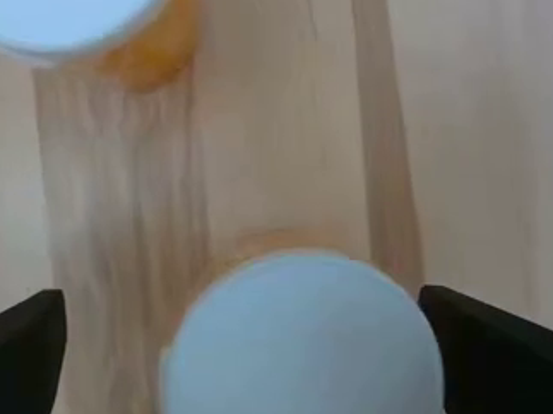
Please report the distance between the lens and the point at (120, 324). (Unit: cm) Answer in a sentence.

Looking through the camera, the point at (120, 324) is about 15.6 cm away.

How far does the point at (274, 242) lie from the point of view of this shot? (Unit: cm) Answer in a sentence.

Looking through the camera, the point at (274, 242) is about 15.8 cm away.

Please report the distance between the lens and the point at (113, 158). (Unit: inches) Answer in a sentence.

The point at (113, 158) sits 6.1 in from the camera.

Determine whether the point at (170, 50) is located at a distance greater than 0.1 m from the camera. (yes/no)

yes

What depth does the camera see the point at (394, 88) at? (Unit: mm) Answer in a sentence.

The z-distance from the camera to the point at (394, 88) is 158 mm.

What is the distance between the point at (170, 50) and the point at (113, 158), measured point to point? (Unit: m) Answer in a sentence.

The straight-line distance between the point at (170, 50) and the point at (113, 158) is 0.035 m.

